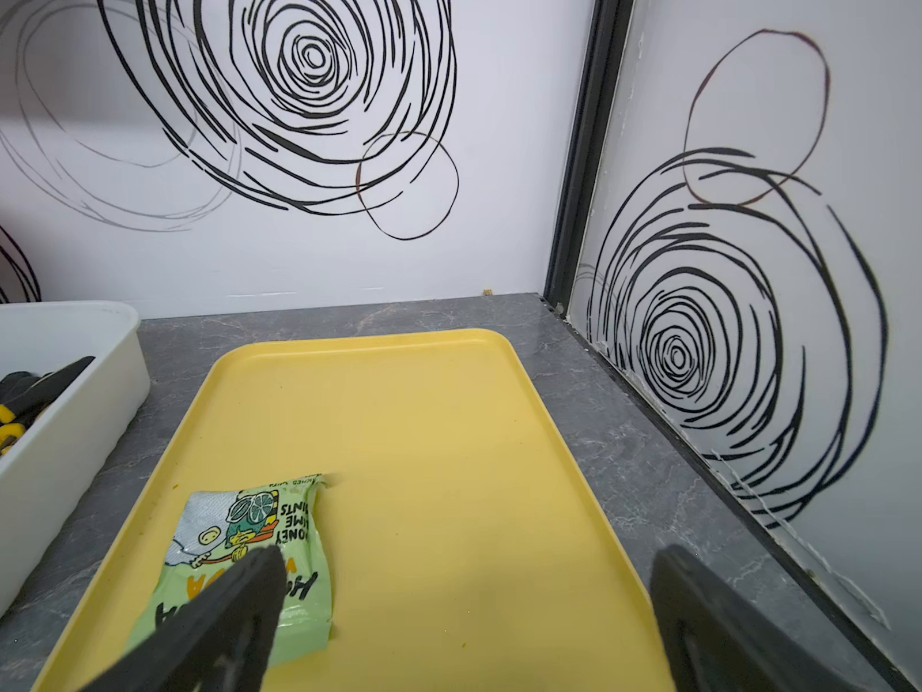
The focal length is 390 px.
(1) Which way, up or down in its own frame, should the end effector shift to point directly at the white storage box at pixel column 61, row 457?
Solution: For pointing at the white storage box at pixel column 61, row 457, the required vertical shift in gripper coordinates is down.
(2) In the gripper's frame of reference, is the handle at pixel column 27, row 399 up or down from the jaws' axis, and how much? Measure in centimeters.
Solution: The up/down offset of the handle at pixel column 27, row 399 from the tool axis, in the gripper's own frame, is 6.7 cm down.
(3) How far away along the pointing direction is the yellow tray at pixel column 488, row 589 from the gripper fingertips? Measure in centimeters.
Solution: Projected onto the approach axis, the distance from the fingertips to the yellow tray at pixel column 488, row 589 comes to 6.6 cm.
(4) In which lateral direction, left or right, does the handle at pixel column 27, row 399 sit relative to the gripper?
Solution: The side of the gripper that the handle at pixel column 27, row 399 is on is the left.
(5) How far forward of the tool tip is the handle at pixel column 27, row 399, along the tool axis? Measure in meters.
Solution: The remaining forward travel before the fingers are even with the handle at pixel column 27, row 399 is 0.162 m.
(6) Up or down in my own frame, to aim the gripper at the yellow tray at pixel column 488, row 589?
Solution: For pointing at the yellow tray at pixel column 488, row 589, the required vertical shift in the gripper frame is down.
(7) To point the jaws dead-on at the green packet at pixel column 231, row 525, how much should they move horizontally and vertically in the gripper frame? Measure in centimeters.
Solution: To center the green packet at pixel column 231, row 525 on the tool axis, the gripper moves 13.7 cm left and 9.8 cm down.
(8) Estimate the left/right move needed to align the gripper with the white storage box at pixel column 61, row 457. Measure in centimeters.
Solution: Laterally, the white storage box at pixel column 61, row 457 lies away from the gripper tips by 23.0 cm left.
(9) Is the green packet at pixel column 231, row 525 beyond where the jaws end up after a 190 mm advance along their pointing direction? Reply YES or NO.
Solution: NO
